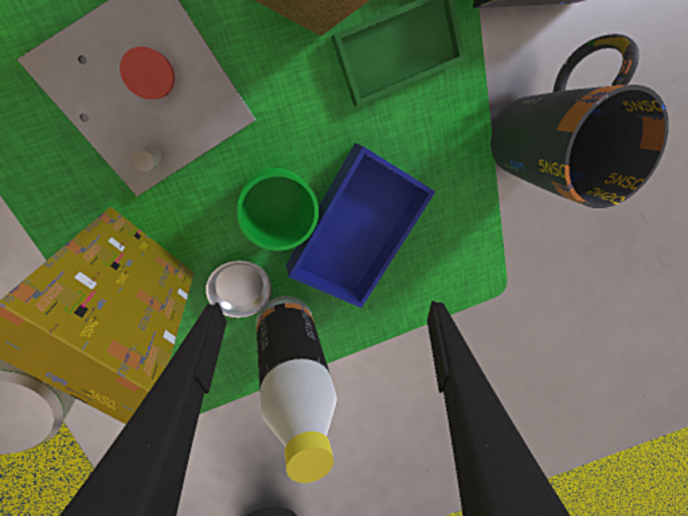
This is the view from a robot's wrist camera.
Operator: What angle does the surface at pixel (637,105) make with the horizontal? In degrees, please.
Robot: 88°
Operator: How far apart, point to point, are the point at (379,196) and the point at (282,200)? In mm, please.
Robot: 91 millimeters
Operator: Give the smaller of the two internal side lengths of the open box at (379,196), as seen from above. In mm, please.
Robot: 73 millimeters
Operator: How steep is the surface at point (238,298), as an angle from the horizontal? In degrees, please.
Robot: 1°
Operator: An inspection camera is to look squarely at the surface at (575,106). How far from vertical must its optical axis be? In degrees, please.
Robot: 88°
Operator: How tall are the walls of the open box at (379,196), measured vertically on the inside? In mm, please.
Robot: 23 millimeters
